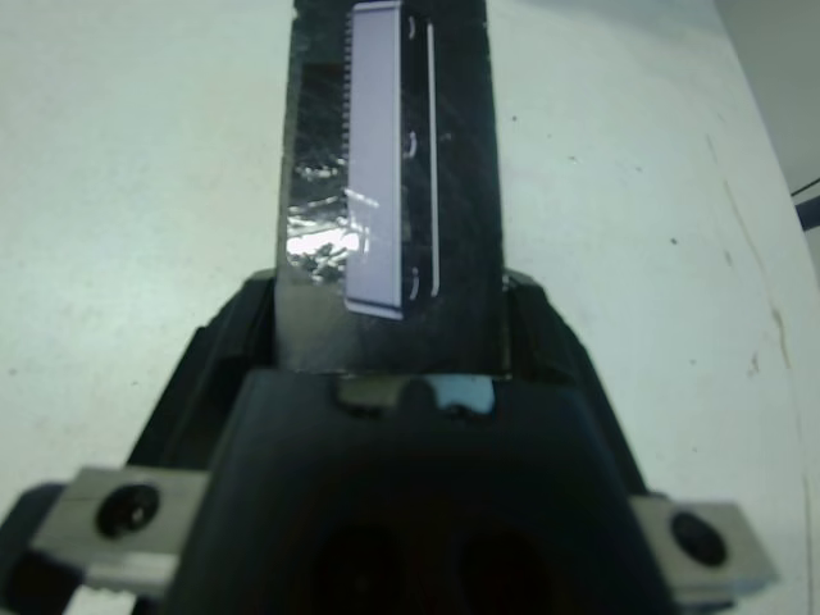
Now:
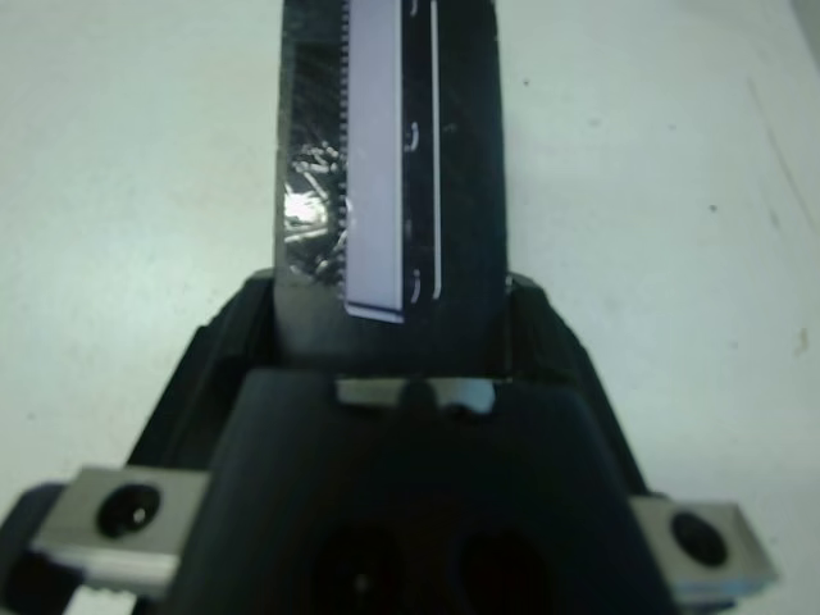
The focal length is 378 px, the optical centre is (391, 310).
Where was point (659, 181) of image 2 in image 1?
[628, 215]
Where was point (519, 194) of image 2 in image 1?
[506, 213]
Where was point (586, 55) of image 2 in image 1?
[567, 102]
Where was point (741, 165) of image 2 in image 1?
[699, 208]
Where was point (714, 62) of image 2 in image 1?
[677, 119]
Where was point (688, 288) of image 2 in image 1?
[653, 310]
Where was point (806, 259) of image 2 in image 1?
[757, 293]
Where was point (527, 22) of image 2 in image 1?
[517, 69]
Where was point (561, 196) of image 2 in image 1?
[543, 219]
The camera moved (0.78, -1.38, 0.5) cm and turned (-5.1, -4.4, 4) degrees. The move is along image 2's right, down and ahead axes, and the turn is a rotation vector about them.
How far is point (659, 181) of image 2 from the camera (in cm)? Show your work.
Match in image 1: (628, 215)
Lens distortion: small
Corrected for the turn = (628, 215) rotated by (5.1, 4.4, -4) degrees = (669, 153)
Shift in y = 153 − 181 = -28 px
Pixels from centre = 153 − 310 = -157 px
Depth = (focal length × move down − pixels from centre × move ahead) ÷ shift = (378 × (-1.38) − (-157) × 0.5) ÷ (-28) = (-521.64 − (-78.5)) ÷ (-28) = -443.14 ÷ (-28) = 15.8 cm
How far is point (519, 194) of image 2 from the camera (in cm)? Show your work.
Match in image 1: (506, 213)
Lens distortion: small
Corrected for the turn = (506, 213) rotated by (5.1, 4.4, -4) degrees = (534, 164)
Shift in y = 164 − 194 = -30 px
Pixels from centre = 164 − 310 = -146 px
Depth = (focal length × move down − pixels from centre × move ahead) ÷ shift = (378 × (-1.38) − (-146) × 0.5) ÷ (-30) = (-521.64 − (-73)) ÷ (-30) = -448.64 ÷ (-30) = 15.0 cm
